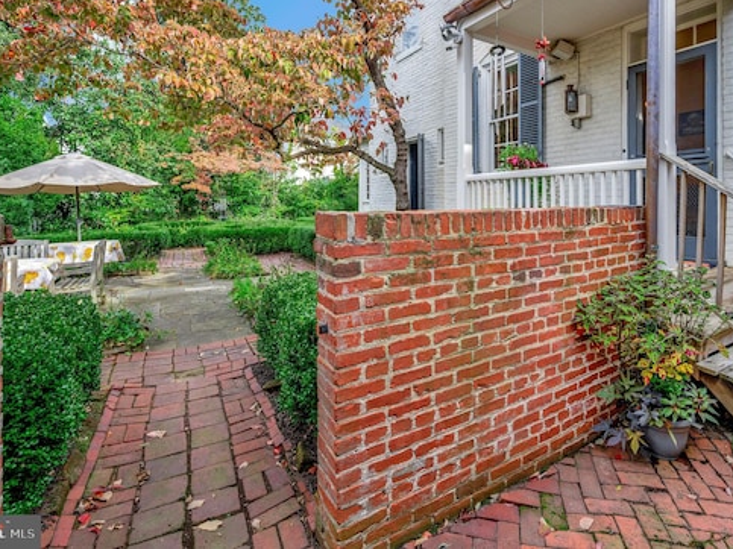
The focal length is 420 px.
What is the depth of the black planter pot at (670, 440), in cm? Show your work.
Edges: (644, 439), (689, 439)
Real size ≈ 26.4 cm
Size in pixels = 689 - 644 = 45 px
Depth = focal length × real size / size in pixels = 420 × 26.4 / 45 = 246.4 cm
